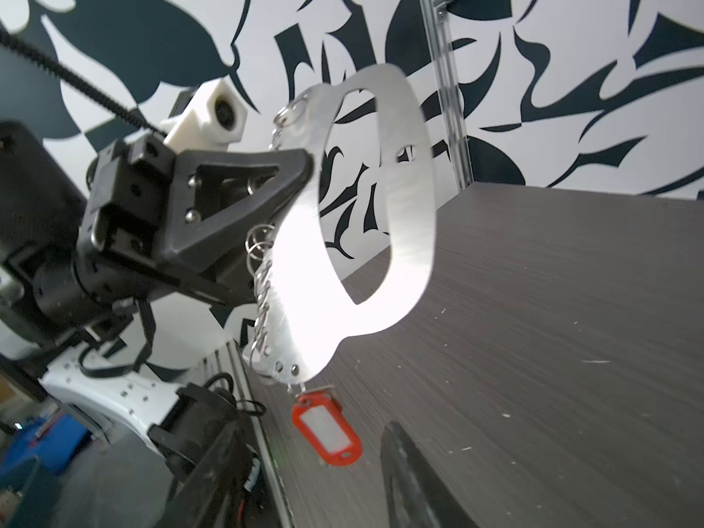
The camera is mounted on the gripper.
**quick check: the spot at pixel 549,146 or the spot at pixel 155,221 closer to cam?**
Between the spot at pixel 155,221 and the spot at pixel 549,146, the nearer to the camera turns out to be the spot at pixel 155,221.

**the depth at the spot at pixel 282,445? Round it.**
Measured from the camera, the spot at pixel 282,445 is 41 cm away.

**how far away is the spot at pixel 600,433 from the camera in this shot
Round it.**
The spot at pixel 600,433 lies at roughly 32 cm from the camera.

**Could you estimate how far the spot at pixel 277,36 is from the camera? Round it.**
The z-distance from the camera to the spot at pixel 277,36 is 55 cm.

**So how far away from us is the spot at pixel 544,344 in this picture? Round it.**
The depth at the spot at pixel 544,344 is 41 cm.

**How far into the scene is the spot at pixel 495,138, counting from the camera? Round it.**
The spot at pixel 495,138 is at a depth of 76 cm.

